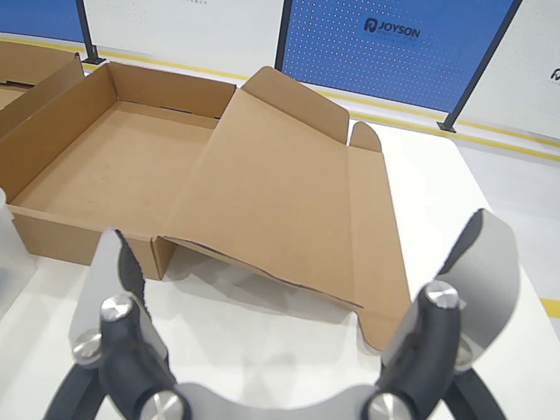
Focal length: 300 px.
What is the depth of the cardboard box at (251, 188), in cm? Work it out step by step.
True size ≈ 48.2 cm
Edge pixels: (20, 124), (396, 228)
Apparent size = √((396 - 20)² + (228 - 124)²) = 390 px
Depth = focal length · true size / apparent size = 300 · 48.2 / 390 = 37.1 cm
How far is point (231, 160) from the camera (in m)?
0.356
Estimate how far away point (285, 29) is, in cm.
215.8
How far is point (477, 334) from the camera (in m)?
0.078
